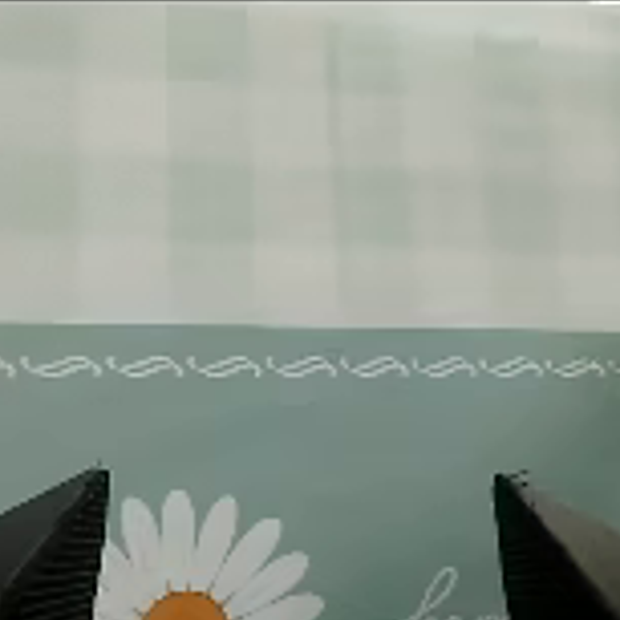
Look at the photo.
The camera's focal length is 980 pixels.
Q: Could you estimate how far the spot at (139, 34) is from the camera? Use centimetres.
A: 45.0 cm
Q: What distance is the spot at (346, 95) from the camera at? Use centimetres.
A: 47.2 cm
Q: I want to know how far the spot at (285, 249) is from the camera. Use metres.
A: 0.442 m
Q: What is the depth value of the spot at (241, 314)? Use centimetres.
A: 42.8 cm
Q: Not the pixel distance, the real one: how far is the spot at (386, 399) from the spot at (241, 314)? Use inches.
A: 3.0 in
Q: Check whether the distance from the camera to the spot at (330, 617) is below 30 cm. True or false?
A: false
